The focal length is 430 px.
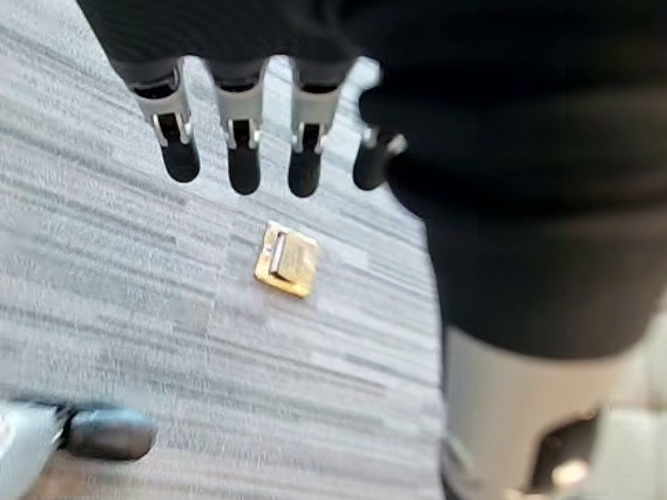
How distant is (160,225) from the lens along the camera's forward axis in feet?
2.098

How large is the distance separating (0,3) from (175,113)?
0.673 m

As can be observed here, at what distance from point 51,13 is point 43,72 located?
0.096m

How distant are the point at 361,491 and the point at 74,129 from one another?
0.731m

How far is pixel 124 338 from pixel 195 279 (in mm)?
130

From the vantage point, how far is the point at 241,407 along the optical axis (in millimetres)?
654

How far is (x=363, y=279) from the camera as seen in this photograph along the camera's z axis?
0.824 meters

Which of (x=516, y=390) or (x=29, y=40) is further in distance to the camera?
(x=29, y=40)

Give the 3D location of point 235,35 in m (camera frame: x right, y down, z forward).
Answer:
(-0.017, -0.038, 0.076)

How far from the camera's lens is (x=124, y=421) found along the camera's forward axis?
1.686 ft

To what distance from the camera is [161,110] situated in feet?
0.444

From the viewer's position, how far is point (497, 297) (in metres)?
0.051

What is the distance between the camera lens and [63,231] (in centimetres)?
56.8

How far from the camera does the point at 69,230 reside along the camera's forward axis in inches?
22.53

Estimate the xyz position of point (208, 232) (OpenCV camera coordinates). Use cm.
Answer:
(-20.1, -2.7, 67.9)

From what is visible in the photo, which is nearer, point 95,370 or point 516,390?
point 516,390
